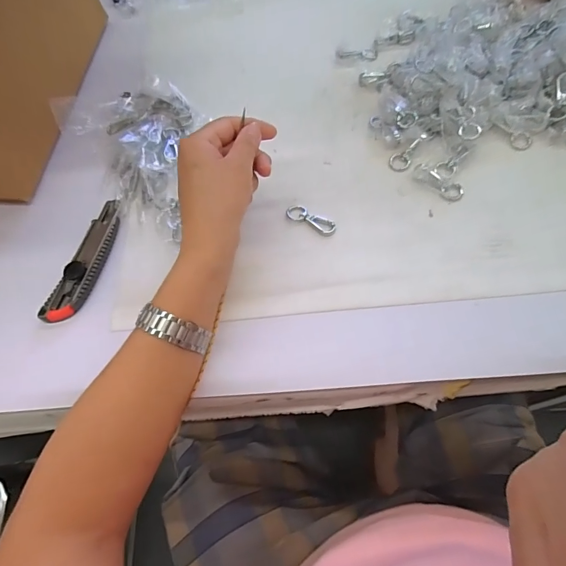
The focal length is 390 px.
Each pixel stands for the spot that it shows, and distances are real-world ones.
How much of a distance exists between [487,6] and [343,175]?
339mm

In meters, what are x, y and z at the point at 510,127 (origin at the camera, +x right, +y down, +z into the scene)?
(0.260, -0.178, 0.448)

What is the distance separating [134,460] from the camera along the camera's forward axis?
0.298 metres

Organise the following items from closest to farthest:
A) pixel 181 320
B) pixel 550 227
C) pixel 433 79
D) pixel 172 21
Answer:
pixel 181 320 < pixel 550 227 < pixel 433 79 < pixel 172 21

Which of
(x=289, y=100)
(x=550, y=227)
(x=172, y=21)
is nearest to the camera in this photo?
(x=550, y=227)

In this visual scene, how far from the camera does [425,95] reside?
447 mm

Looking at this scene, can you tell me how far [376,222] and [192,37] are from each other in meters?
0.401

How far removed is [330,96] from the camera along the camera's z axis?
510 mm

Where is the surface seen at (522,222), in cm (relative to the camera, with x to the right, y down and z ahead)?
(24.2, -6.1, 39.5)

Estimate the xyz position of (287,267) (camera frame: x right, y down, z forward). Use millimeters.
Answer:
(4, -16, 415)

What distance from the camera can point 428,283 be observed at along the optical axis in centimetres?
38.7

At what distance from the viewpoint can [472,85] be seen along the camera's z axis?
0.442m

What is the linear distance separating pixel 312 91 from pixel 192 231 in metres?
0.302

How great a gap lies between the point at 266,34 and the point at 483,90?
0.307m

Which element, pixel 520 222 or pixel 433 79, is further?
pixel 433 79

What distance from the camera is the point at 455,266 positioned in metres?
0.390

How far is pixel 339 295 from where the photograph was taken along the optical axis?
0.406 m

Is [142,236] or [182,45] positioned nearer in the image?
[142,236]

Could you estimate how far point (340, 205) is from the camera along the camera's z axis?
1.417ft

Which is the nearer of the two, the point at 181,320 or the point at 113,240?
the point at 181,320

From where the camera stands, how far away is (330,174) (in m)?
0.456

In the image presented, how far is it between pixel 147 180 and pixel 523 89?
0.451 meters

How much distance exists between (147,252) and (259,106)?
9.74 inches
